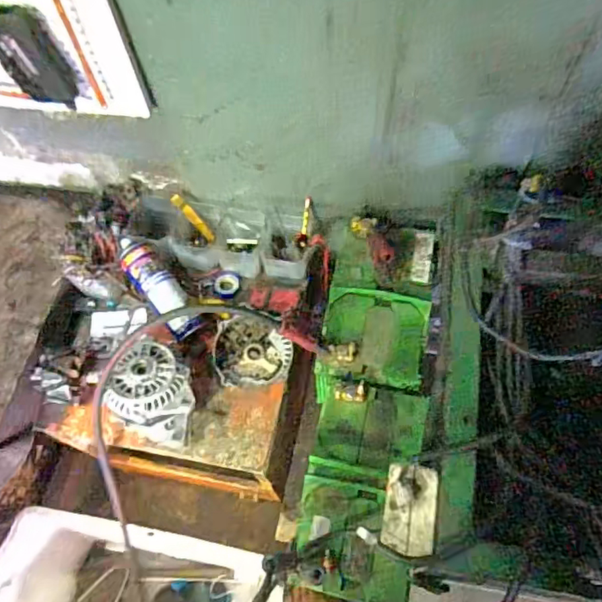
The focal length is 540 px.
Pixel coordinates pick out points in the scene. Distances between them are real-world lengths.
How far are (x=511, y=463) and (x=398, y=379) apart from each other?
23.6cm

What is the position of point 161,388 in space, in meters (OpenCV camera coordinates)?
(-0.223, 0.140, 0.861)

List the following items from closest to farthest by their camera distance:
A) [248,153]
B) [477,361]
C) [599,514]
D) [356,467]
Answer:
[599,514] → [477,361] → [356,467] → [248,153]

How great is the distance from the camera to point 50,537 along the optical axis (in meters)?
1.168

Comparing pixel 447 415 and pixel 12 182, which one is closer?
pixel 447 415

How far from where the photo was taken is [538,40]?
2.231 ft

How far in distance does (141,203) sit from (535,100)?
2.394ft

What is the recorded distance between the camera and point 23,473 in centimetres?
124.1

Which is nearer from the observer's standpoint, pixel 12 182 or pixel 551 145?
pixel 551 145

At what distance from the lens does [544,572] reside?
596mm

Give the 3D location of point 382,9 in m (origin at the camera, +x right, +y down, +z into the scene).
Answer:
(0.114, -0.408, 0.749)

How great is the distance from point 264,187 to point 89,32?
382mm

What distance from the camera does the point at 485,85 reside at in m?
0.747

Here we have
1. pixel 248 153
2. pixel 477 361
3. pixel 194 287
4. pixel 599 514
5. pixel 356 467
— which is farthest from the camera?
pixel 194 287

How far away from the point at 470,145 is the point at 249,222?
0.442m

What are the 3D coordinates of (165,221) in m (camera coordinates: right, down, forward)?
(-0.276, -0.161, 1.091)

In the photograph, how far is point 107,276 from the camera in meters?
1.036

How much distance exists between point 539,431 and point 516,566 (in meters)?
0.155

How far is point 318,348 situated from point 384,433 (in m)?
0.164

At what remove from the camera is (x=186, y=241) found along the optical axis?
1094 millimetres

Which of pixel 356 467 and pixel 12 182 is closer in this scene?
pixel 356 467

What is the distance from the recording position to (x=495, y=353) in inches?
26.55

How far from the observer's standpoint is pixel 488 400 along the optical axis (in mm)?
672
